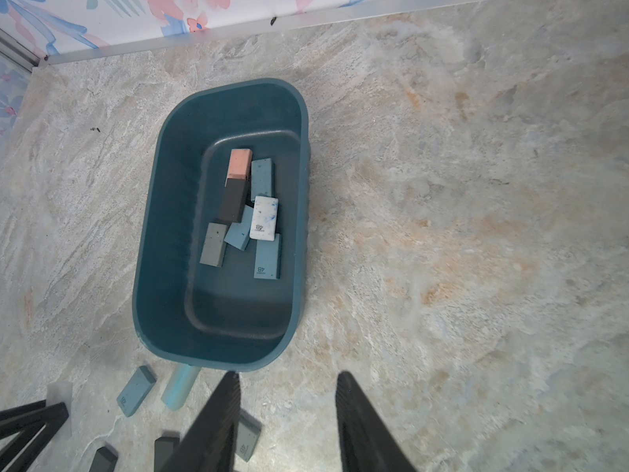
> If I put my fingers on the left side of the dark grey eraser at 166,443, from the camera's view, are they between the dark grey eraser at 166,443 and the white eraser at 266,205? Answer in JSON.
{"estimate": "no"}
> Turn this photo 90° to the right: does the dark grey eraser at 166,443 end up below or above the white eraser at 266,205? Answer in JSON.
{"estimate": "above"}
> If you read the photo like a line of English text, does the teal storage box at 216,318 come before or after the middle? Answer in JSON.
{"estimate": "before"}
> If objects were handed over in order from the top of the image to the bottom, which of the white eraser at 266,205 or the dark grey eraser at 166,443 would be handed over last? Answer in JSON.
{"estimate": "the dark grey eraser"}
